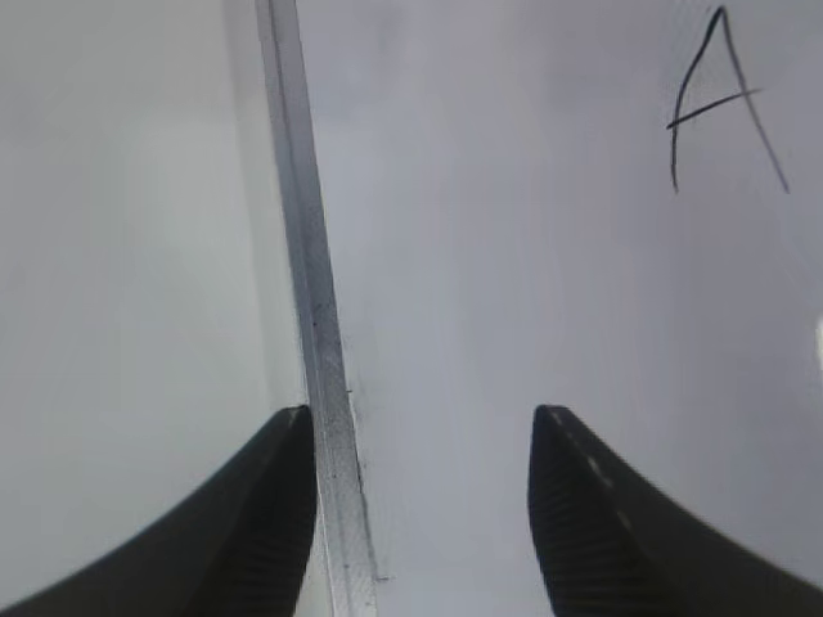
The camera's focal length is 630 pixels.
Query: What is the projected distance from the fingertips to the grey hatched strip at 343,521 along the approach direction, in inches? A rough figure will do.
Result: 4 in
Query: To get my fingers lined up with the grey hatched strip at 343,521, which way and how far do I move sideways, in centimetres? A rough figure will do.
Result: 3 cm to the left
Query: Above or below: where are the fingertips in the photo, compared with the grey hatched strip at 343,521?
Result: above
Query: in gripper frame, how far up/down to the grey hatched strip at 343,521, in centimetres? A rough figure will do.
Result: 11 cm down
